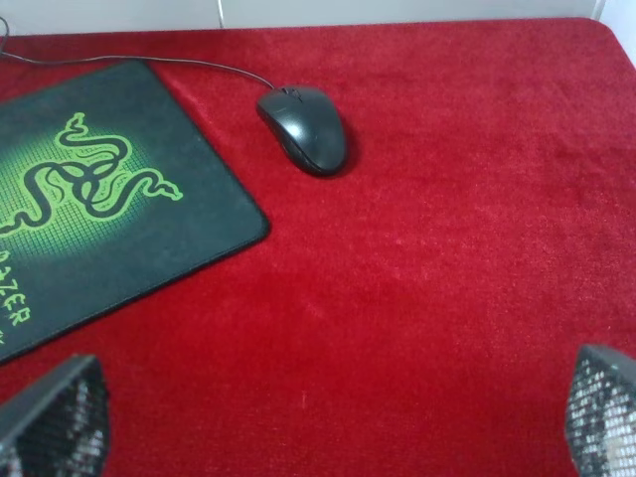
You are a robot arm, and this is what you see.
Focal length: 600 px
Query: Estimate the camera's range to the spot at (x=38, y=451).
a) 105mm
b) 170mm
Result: a
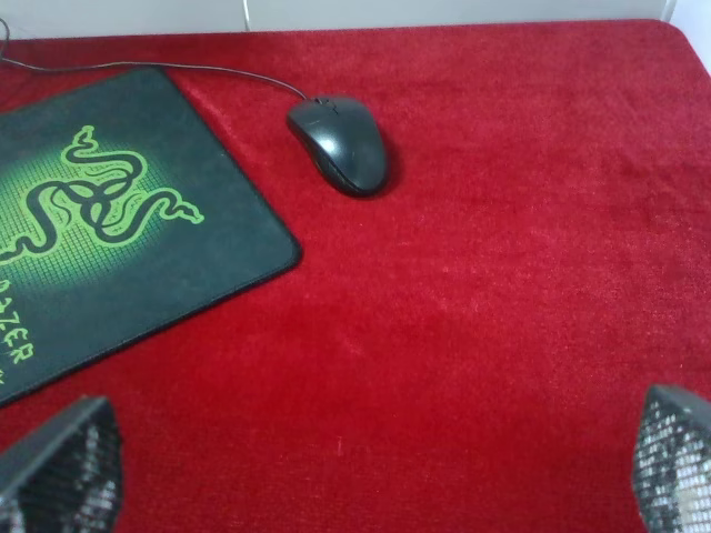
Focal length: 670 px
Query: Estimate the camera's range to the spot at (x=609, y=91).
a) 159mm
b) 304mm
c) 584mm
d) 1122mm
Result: c
